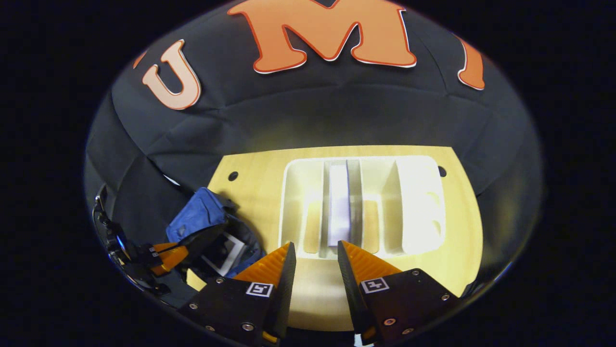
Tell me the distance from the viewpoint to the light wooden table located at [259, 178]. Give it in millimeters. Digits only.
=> 581
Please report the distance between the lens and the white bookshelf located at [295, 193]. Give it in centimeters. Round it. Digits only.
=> 40
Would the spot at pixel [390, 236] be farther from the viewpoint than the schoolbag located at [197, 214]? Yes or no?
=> No.
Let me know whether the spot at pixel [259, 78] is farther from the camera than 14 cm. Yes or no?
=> Yes.
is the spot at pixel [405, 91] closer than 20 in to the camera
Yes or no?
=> Yes.
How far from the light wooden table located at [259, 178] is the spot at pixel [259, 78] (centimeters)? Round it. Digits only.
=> 41
